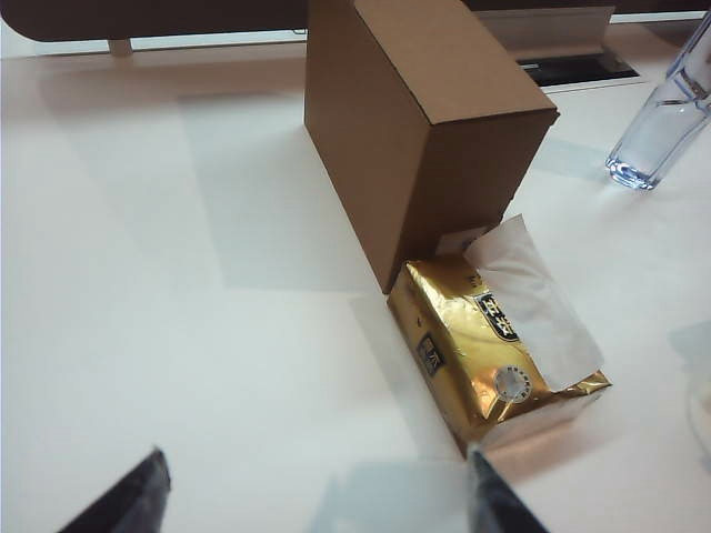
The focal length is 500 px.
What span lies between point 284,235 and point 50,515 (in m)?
0.257

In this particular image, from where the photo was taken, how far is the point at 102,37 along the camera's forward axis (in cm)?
54.5

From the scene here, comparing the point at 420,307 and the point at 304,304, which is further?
the point at 304,304

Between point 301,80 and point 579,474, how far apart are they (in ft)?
1.634

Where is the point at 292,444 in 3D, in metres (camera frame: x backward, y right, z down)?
(-0.335, -0.048, 0.117)

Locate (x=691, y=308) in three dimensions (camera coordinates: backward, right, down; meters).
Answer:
(-0.471, 0.303, 0.037)

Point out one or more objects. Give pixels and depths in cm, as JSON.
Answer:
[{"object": "tissue pack", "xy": [489, 350], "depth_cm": 33.3}]

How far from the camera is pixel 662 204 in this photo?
562 mm

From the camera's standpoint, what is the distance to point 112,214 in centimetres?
43.1

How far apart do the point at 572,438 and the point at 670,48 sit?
29.59 inches

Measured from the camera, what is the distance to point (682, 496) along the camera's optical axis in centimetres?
35.5

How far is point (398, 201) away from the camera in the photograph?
353 mm

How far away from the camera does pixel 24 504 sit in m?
0.290

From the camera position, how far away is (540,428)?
36.2cm

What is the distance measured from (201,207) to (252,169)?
70 mm

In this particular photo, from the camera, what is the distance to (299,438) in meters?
0.339

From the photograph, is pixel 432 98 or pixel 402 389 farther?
pixel 402 389

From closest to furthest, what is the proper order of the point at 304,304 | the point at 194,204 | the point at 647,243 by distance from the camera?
the point at 304,304
the point at 194,204
the point at 647,243
